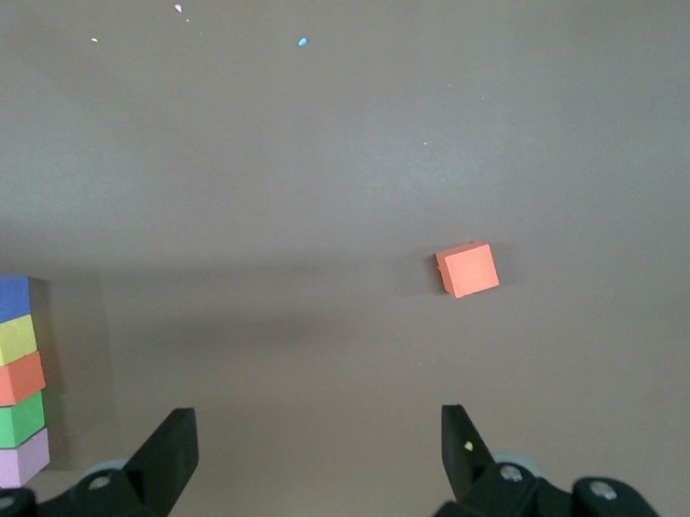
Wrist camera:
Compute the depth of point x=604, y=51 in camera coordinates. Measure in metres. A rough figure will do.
0.58 metres
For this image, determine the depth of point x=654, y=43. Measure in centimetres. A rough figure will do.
58 centimetres
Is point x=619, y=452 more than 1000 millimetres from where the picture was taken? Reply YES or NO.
NO
